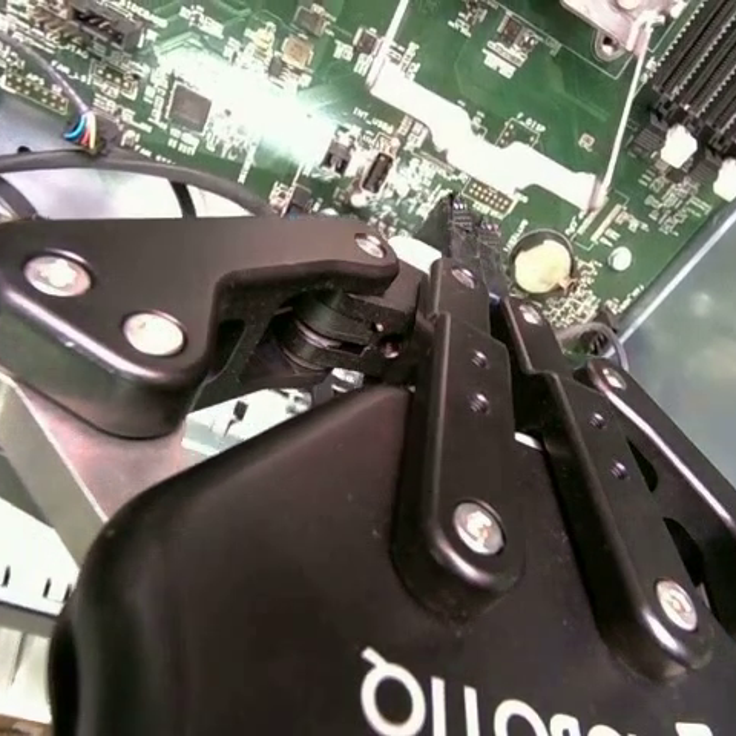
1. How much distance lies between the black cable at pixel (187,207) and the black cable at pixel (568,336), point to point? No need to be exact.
0.14 m
